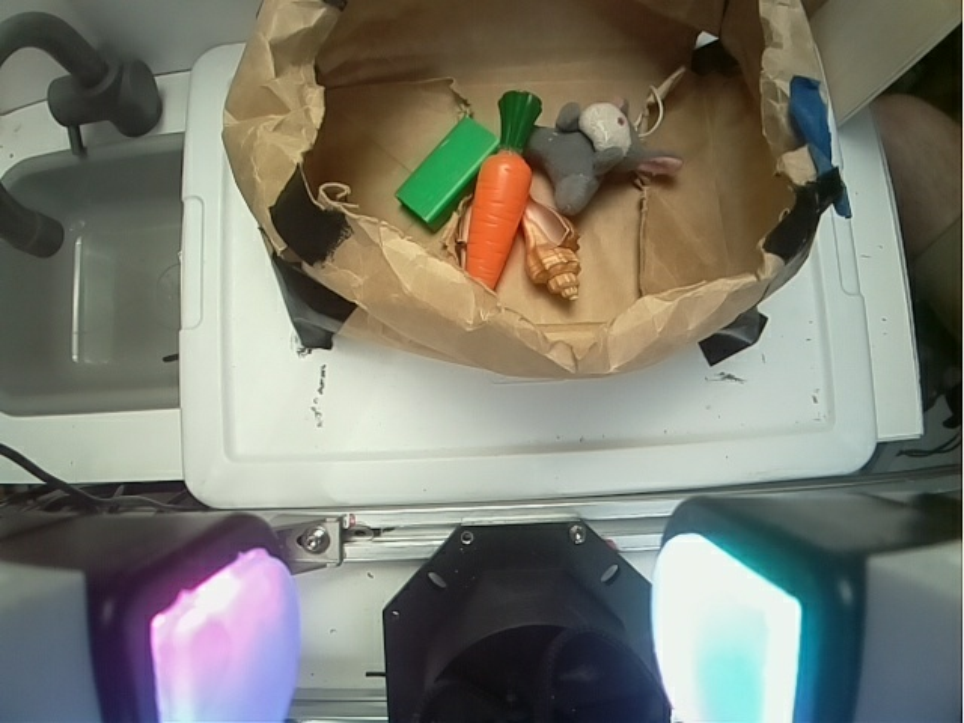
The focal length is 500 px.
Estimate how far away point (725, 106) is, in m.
0.279
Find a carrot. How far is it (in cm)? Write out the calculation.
Location: (503, 184)
Endpoints: (478, 183), (528, 195)
Size in pixels = sqrt((528 - 478)^2 + (195 - 183)^2) = 51 px
Physical size ≈ 2.7 cm
Distance from the camera = focal length * physical size / size in pixels = 500 * 2.7 / 51 = 26.5 cm
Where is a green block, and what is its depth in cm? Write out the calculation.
Location: (430, 195)
Endpoints: (415, 212), (485, 130)
Size in pixels = sqrt((485 - 415)^2 + (212 - 130)^2) = 108 px
Physical size ≈ 5.9 cm
Distance from the camera = focal length * physical size / size in pixels = 500 * 5.9 / 108 = 27.3 cm
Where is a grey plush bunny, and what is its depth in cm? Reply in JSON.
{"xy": [594, 142], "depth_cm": 25.5}
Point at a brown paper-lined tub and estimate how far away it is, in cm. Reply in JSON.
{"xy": [347, 94], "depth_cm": 29.4}
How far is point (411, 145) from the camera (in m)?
0.292
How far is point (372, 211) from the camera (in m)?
0.289
